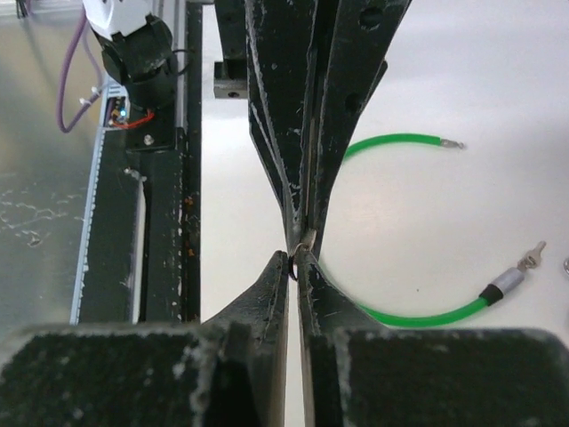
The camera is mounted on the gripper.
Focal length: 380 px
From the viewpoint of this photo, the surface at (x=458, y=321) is 43.9 centimeters away.
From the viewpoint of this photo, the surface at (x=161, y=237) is 50.0 centimeters away.
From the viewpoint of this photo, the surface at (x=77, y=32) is 67.3 centimeters away.
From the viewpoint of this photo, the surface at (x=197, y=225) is 51.6 centimeters away.
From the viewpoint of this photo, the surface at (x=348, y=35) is 12.3 centimeters away.
